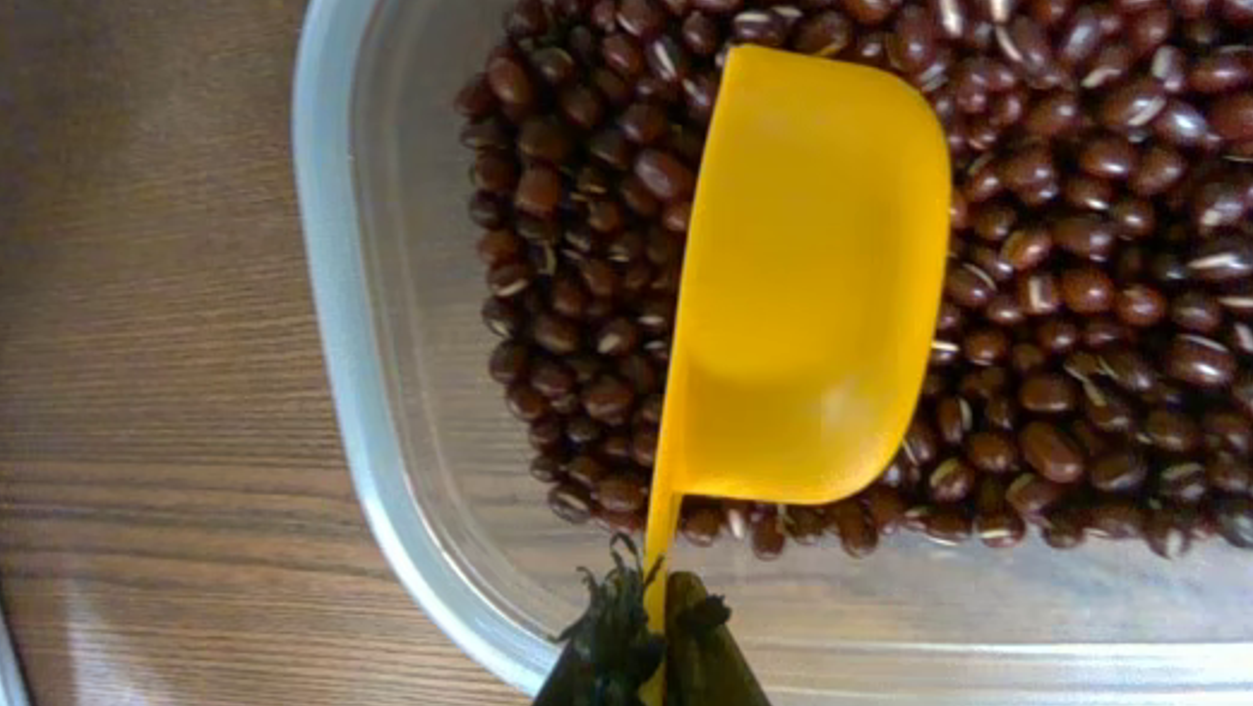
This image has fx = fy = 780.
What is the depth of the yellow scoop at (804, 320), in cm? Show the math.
Physical size ~ 3.3 cm
Opposite edges: (681, 301), (929, 340)
Apparent size = sqrt((929 - 681)**2 + (340 - 301)**2) = 251 px
Depth = focal length * physical size / apparent size = 780 * 3.3 / 251 = 10.3 cm
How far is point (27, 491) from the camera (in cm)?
23.3
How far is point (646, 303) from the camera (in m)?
0.128
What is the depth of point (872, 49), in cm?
11.3
